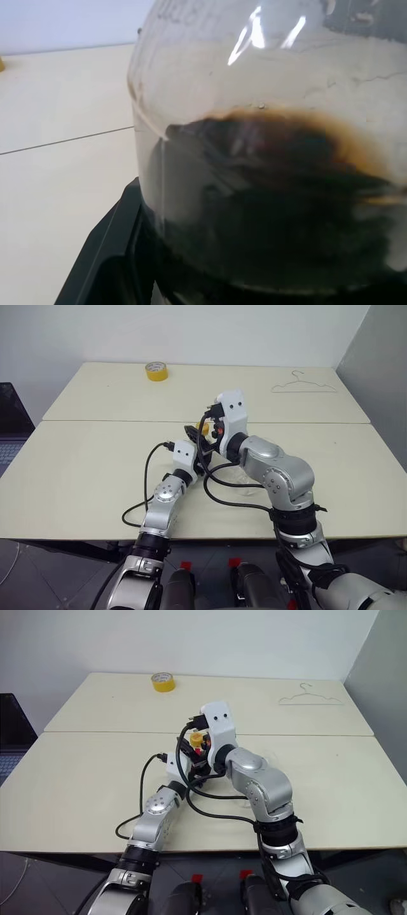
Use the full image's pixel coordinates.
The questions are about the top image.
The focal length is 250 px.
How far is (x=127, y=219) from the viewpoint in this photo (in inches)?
2.63

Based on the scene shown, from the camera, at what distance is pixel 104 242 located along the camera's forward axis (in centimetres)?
6.2

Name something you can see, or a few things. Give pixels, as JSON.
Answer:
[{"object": "drink", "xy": [273, 203]}]
